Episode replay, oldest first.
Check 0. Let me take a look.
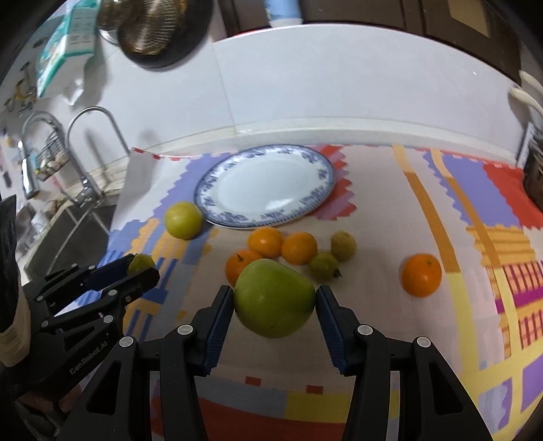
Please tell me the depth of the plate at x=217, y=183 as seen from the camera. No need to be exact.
~33 cm
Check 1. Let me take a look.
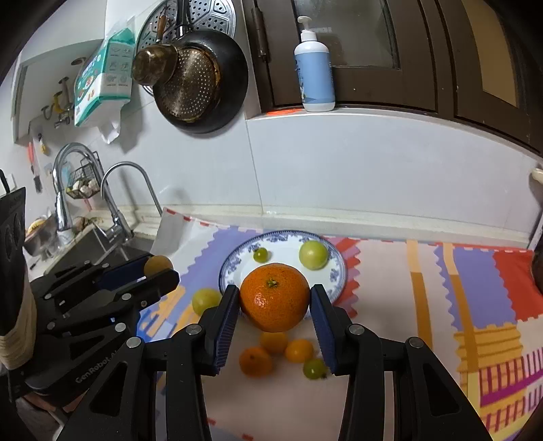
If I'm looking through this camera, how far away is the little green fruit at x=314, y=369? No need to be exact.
~20 cm
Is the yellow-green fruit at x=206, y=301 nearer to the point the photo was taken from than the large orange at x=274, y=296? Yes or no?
no
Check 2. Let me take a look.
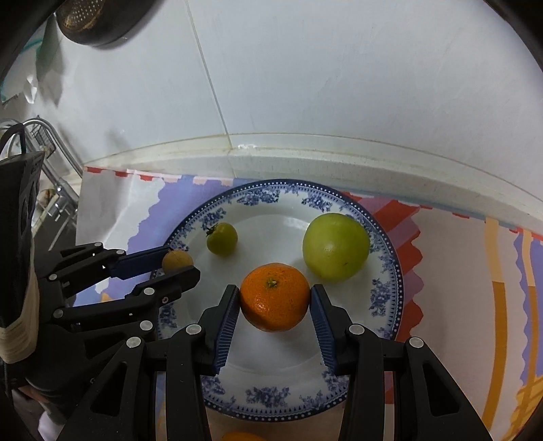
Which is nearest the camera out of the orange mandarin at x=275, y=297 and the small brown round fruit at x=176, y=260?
the orange mandarin
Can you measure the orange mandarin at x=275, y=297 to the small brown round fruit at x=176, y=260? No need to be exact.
~9 cm
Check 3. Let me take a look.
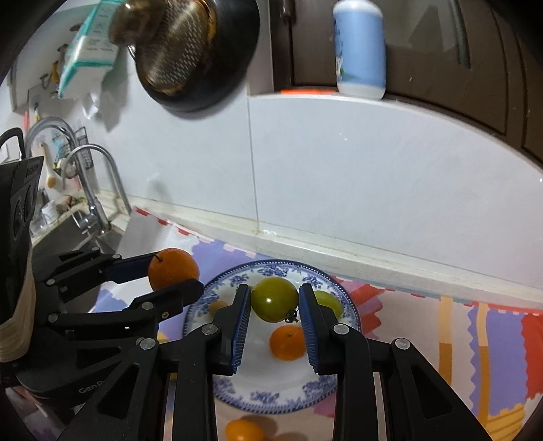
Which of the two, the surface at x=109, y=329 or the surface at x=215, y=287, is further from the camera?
the surface at x=215, y=287
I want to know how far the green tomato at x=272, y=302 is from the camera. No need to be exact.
~11 cm
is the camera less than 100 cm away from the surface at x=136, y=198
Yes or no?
yes
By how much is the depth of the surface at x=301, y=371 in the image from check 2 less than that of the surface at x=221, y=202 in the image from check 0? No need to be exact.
18 cm
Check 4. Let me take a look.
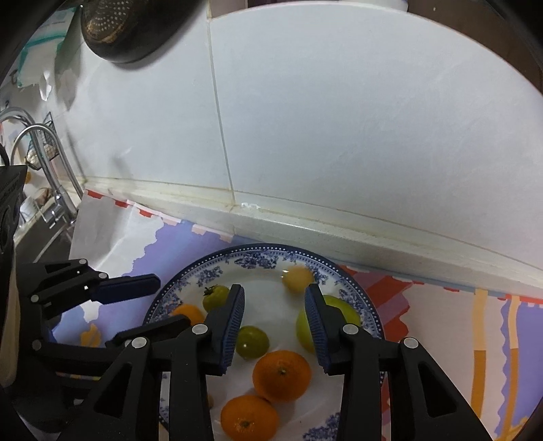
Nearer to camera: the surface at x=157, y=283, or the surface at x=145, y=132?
the surface at x=157, y=283
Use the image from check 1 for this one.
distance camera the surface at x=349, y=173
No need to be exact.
~34 cm
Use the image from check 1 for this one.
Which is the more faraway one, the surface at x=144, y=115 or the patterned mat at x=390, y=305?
the surface at x=144, y=115
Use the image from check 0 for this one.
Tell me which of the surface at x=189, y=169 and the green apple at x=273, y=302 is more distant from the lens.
the surface at x=189, y=169
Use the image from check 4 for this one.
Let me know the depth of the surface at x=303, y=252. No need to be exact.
~22 cm
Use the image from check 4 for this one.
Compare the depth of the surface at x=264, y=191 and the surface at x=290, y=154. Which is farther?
the surface at x=264, y=191
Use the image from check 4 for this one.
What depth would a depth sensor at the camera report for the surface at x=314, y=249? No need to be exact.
~22 cm
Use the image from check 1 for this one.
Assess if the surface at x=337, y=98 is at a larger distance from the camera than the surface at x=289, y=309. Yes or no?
yes
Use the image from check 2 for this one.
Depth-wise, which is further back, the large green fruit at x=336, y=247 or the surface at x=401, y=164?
the surface at x=401, y=164
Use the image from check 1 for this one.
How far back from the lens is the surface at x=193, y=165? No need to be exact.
~44 cm
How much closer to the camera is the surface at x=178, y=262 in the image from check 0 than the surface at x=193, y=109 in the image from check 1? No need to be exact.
8 cm
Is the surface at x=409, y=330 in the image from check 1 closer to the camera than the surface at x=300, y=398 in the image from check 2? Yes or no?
no
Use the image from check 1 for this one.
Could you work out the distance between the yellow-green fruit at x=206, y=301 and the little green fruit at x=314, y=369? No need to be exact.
~17 cm
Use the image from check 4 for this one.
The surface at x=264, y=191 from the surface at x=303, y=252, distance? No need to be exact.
~7 cm
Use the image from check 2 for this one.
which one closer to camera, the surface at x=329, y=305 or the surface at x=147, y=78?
the surface at x=329, y=305
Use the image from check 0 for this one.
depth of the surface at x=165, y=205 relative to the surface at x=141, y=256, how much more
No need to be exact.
~18 cm
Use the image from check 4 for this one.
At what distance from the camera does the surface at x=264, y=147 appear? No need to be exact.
~17 cm
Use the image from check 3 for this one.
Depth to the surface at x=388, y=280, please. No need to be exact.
~26 cm
